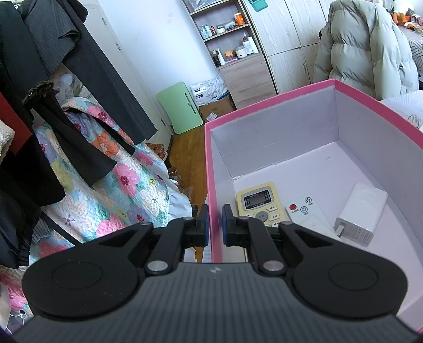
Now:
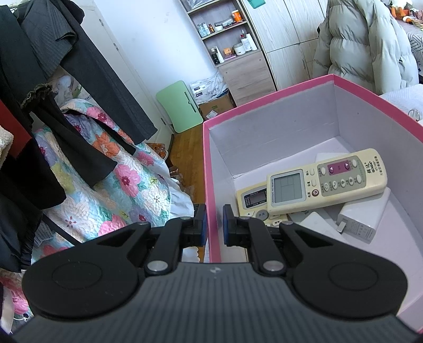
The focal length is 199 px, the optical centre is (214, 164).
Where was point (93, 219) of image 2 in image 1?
[91, 218]
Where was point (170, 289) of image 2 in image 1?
on the gripper
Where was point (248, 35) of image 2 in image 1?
[249, 38]
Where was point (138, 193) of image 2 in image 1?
[136, 193]
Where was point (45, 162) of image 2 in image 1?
[44, 159]
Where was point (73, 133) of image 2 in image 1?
[73, 131]
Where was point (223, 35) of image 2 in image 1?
[225, 37]
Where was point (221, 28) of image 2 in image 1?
[223, 30]
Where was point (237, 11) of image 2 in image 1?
[239, 14]
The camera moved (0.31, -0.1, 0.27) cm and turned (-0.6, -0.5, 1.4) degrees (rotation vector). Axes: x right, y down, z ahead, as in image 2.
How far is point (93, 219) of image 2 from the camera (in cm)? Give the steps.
Match in image 1: (91, 218)
Lens distortion: too large to triangulate
Estimated depth ≈ 54.9 cm
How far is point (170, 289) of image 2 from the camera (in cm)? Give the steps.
Match in image 1: it moves with the camera, so can't triangulate
Estimated depth ≈ 4.9 cm
